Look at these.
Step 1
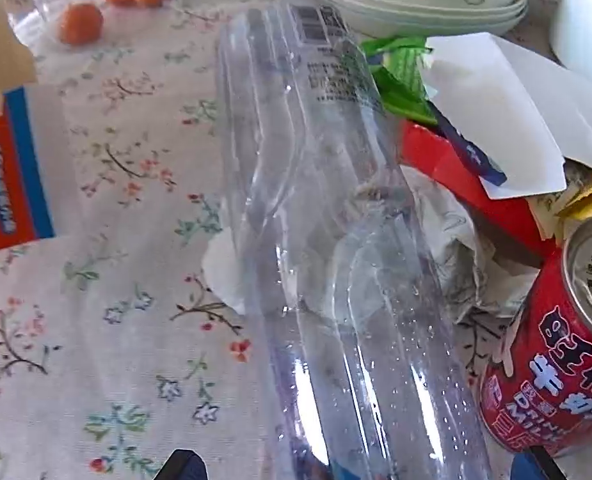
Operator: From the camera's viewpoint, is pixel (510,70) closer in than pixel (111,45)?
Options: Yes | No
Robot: Yes
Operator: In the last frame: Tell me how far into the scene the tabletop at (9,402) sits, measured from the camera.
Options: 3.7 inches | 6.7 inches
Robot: 6.7 inches
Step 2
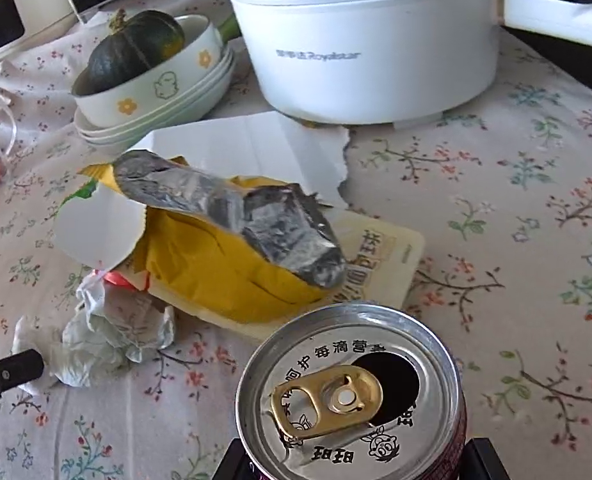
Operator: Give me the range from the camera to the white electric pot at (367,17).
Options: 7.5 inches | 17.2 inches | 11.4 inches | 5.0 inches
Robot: 11.4 inches
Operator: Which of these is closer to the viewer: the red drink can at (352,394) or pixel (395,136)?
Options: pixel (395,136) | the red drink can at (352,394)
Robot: the red drink can at (352,394)
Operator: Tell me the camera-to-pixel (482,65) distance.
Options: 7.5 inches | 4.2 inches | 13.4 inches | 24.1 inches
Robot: 13.4 inches
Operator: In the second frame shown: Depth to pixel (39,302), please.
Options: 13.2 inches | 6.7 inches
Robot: 13.2 inches
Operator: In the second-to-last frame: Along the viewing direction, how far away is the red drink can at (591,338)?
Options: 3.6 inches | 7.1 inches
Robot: 3.6 inches
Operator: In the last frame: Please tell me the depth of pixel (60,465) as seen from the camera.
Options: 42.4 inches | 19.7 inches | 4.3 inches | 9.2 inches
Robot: 9.2 inches
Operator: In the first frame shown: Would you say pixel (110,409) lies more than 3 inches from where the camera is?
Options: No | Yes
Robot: Yes
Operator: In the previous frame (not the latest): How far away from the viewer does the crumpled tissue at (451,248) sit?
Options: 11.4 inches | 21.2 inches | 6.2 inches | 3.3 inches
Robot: 6.2 inches
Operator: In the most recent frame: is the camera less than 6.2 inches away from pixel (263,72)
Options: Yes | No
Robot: No
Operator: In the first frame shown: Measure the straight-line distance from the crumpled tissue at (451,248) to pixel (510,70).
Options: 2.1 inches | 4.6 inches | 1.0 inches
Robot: 4.6 inches
